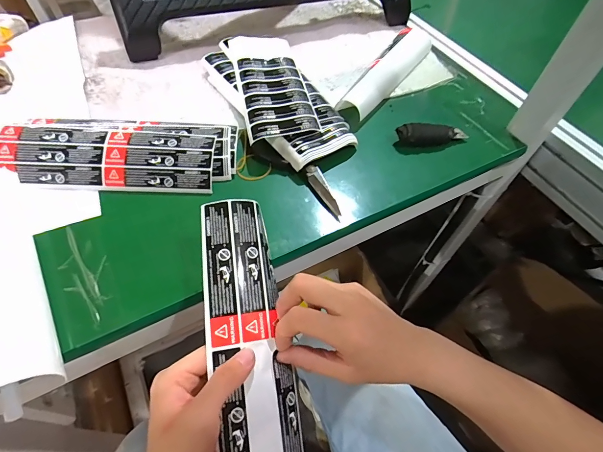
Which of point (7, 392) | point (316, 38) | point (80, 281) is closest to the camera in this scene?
point (7, 392)

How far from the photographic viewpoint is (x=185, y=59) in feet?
1.734

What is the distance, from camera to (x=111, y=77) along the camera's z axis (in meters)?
0.483

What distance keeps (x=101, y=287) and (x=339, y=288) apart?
0.227 m

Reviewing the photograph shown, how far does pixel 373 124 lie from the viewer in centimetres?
46.6

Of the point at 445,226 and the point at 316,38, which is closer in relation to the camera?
the point at 316,38

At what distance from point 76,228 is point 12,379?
0.516 ft

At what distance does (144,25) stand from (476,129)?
49.4 centimetres

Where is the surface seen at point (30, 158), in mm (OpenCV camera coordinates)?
(-304, -75, 384)

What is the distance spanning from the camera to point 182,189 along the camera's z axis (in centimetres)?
39.0

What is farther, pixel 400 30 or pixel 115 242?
pixel 400 30

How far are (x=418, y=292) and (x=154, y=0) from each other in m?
0.798

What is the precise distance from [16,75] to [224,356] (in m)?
0.531

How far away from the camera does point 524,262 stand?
0.834 meters

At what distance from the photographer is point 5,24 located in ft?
1.817

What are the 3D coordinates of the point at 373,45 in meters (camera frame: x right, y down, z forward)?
(0.119, -0.301, 0.560)

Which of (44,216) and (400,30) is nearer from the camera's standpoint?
(44,216)

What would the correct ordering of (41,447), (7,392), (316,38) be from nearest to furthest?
1. (7,392)
2. (41,447)
3. (316,38)

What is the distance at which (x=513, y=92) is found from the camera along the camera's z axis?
1.618 feet

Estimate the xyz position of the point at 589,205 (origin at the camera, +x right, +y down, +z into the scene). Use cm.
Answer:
(38.5, -2.7, 44.5)

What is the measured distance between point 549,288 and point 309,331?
0.821 metres

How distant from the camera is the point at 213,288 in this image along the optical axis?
27.7cm

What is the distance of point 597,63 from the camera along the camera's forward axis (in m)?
0.364
